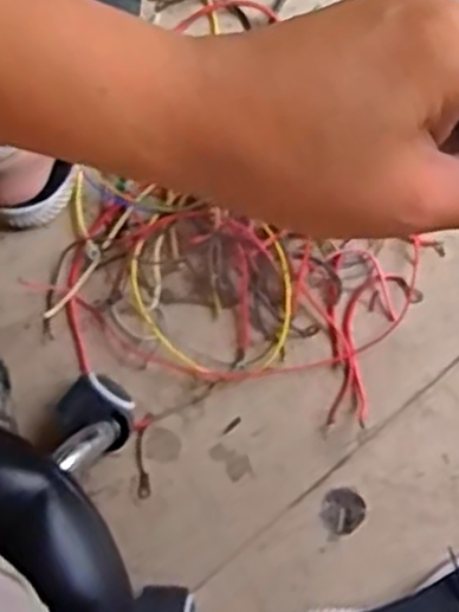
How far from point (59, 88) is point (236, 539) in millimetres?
559

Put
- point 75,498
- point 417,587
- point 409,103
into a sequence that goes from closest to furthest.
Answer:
point 409,103, point 75,498, point 417,587

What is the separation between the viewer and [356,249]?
701 mm

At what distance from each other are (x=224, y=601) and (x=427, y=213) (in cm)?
55.7

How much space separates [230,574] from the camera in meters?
0.721

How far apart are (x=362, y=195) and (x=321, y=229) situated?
19 millimetres

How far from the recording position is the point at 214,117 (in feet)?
0.728

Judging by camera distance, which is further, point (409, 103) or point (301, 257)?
point (301, 257)

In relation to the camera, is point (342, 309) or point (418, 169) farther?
point (342, 309)

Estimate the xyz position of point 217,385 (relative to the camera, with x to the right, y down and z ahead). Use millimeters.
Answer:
(-8, 62, 716)

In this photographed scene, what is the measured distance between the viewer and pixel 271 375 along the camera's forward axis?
0.709 metres

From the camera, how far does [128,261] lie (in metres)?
0.721

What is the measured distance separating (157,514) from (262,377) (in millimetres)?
137

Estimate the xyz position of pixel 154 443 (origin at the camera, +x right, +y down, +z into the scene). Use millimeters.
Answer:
(-58, 108, 724)

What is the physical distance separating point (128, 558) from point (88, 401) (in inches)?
5.42

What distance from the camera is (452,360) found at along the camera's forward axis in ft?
2.287

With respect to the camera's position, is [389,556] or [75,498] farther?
[389,556]

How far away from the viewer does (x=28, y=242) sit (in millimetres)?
737

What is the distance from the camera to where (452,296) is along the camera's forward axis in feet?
2.277

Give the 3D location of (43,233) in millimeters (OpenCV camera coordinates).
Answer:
(-157, -64, 733)

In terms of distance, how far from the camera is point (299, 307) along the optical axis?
0.702 m

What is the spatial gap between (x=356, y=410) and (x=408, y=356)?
6.1cm

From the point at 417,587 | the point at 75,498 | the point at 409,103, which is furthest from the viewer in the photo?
the point at 417,587
